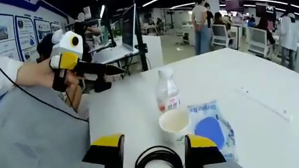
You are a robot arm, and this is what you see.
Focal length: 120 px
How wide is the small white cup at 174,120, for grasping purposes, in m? 0.061 m wide.
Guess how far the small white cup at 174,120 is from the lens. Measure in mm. Looks like 278 mm.
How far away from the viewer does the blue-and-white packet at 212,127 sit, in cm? It's about 29.7 cm away.
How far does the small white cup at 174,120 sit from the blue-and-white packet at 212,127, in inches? They're about 4.7 in apart.
